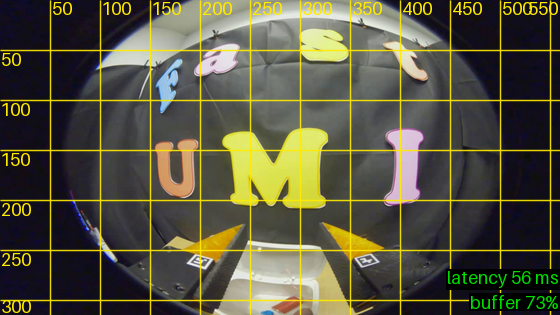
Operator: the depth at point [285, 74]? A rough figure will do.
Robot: It's roughly 0.44 metres from the lens.
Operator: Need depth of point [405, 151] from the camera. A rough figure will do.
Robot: The depth is 0.35 metres.
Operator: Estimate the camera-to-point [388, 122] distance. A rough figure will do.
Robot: It's 0.38 metres away.
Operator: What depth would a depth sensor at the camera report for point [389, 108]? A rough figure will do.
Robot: Maybe 0.37 metres.
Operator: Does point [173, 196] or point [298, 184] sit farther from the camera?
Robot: Point [173, 196] is more distant.
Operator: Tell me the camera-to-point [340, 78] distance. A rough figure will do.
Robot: Close to 0.41 metres.
